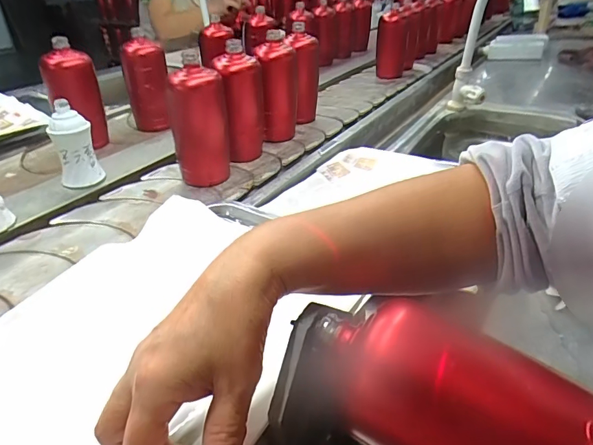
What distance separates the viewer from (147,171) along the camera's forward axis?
2.281ft

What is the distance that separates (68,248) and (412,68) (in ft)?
3.765

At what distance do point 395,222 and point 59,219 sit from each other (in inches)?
19.26

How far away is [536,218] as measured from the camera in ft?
0.893

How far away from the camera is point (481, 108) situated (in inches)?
40.52

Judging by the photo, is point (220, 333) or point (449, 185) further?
point (449, 185)

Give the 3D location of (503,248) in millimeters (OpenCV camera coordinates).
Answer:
(137, 17, 279)

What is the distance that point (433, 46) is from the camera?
146.2cm

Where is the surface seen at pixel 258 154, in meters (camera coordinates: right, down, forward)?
(-0.070, -0.125, 0.779)

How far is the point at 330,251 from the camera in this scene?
0.249 m

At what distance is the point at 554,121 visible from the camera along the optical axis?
39.44 inches

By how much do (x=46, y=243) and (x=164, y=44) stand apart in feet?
5.489

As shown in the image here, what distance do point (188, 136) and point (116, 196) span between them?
0.140 meters

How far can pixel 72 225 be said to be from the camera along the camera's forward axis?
56.1 centimetres

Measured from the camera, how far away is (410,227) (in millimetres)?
267

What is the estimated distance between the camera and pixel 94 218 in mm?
581

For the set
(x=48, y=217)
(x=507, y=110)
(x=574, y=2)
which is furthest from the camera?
(x=574, y=2)

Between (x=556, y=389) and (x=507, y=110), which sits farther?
(x=507, y=110)

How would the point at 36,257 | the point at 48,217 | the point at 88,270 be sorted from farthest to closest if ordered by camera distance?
the point at 48,217, the point at 36,257, the point at 88,270

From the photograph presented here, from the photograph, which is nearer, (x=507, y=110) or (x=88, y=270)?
(x=88, y=270)

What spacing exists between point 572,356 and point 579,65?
4.146ft

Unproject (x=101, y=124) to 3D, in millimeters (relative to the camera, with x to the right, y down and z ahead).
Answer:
(-359, -181, 778)

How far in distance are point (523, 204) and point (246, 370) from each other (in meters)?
0.198
